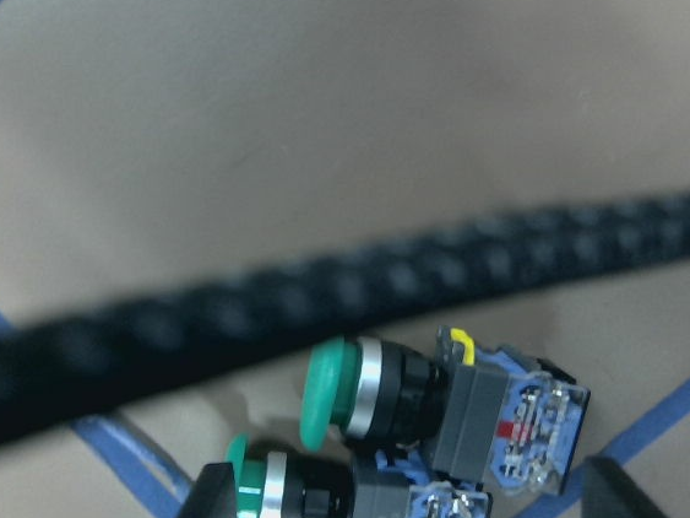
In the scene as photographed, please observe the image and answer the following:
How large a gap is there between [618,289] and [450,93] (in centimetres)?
8.4

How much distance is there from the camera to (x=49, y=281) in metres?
0.18

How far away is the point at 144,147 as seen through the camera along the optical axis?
179 millimetres

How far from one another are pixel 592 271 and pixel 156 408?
15.0 centimetres

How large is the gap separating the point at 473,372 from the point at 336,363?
4.0cm

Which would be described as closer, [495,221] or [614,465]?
[614,465]

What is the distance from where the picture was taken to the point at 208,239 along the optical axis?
0.18 m

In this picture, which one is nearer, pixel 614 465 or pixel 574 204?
pixel 614 465

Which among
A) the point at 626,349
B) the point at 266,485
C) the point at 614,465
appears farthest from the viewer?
the point at 626,349

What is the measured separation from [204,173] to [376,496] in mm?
111

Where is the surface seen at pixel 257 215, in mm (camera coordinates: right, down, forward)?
(-28, -14, 181)

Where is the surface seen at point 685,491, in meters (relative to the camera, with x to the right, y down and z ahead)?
(0.117, 0.080, 0.191)

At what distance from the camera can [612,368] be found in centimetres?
18.6

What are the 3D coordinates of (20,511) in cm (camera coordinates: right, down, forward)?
(-10.9, 8.5, 19.2)

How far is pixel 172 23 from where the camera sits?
175 mm

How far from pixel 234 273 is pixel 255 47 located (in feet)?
0.23

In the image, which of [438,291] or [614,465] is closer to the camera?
[614,465]

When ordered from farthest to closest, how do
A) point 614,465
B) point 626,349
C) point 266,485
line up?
point 626,349
point 266,485
point 614,465

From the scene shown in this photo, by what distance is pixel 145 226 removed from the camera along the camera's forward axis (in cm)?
18.1

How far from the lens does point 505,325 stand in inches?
7.28

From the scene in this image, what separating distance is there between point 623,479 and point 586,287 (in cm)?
7.0

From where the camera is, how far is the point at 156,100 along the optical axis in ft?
0.58

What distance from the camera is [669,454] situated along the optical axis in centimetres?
19.0
